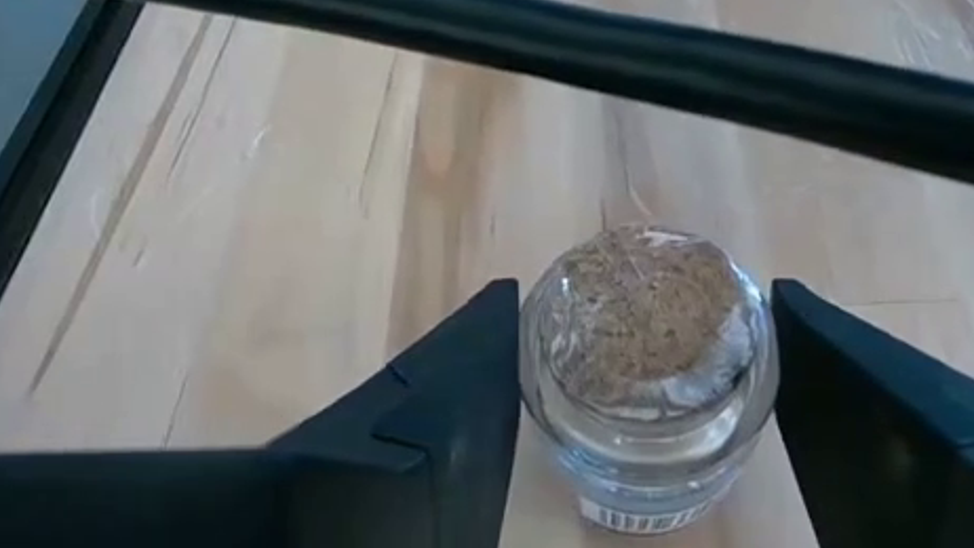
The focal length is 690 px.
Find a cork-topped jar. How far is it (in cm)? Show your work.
Pixel: (650, 369)
Edge pixels: (544, 429), (768, 315)
Size in the image = sqrt((768 - 544)^2 + (429 - 315)^2) = 251 px
Actual size ≈ 3.6 cm
Distance from the camera = focal length * actual size / size in the image = 690 * 3.6 / 251 = 9.9 cm
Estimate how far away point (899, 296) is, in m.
0.158
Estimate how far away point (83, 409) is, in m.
0.149
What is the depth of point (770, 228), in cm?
17.0
